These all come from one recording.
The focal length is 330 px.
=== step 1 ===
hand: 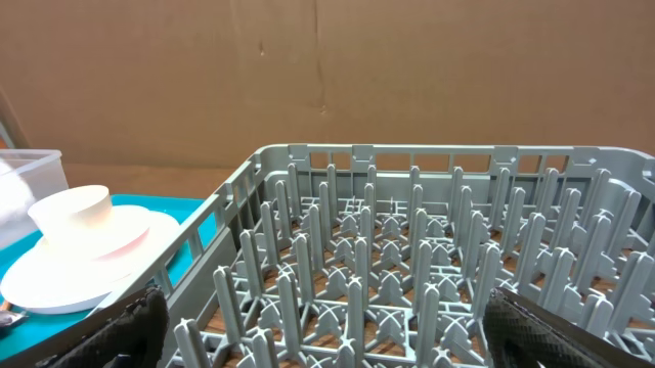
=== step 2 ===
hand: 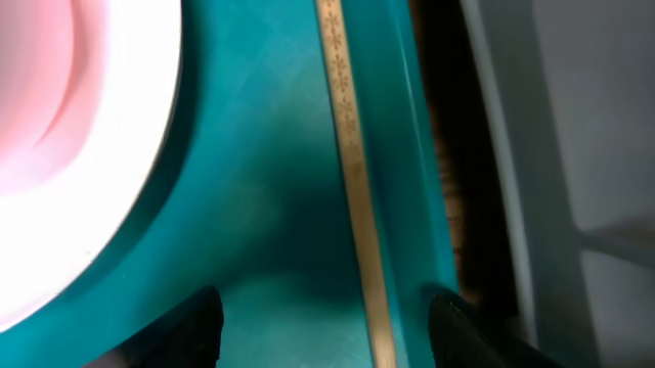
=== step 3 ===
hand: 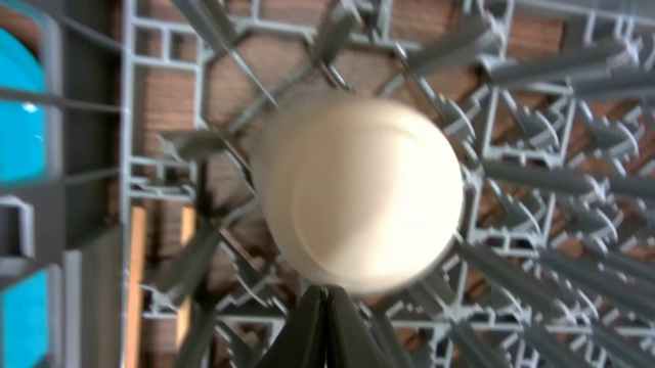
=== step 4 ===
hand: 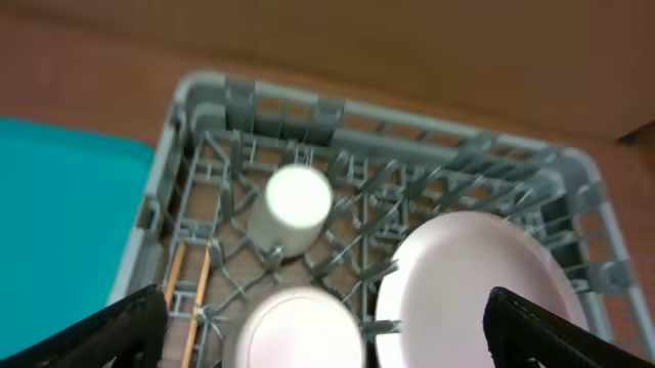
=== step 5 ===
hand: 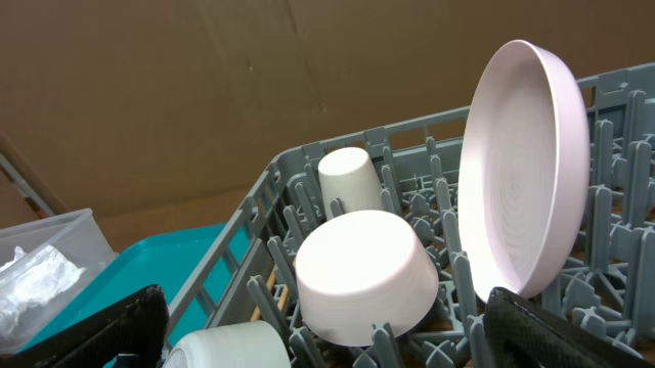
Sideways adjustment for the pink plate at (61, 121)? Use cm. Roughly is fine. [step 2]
left by 8 centimeters
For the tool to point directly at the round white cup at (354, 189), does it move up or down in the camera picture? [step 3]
up
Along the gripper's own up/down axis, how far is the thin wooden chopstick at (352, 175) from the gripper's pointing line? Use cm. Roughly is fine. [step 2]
up by 3 centimeters
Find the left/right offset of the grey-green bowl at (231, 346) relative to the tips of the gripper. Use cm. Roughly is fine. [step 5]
left by 5 centimeters
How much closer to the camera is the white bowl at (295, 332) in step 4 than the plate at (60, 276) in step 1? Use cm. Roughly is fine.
10 centimeters
